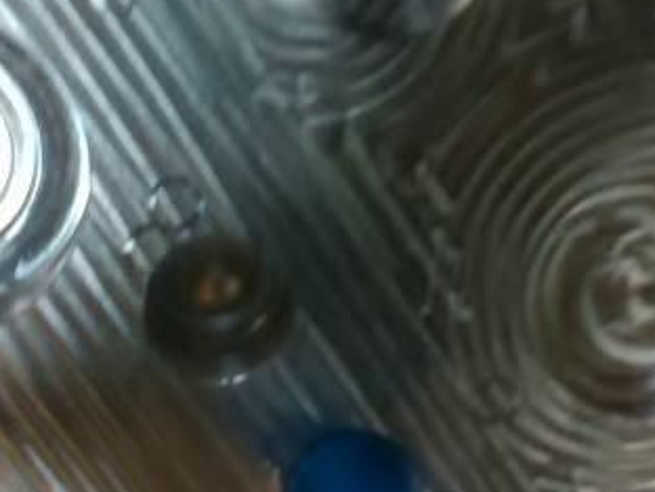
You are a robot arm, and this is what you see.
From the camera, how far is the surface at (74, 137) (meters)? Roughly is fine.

0.15m

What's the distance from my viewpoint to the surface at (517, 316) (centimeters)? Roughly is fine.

16cm

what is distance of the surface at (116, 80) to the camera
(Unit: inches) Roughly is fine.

6in

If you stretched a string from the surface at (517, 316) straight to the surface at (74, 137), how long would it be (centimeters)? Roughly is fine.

6cm

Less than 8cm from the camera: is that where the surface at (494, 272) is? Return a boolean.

false

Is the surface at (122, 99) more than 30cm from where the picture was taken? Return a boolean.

false

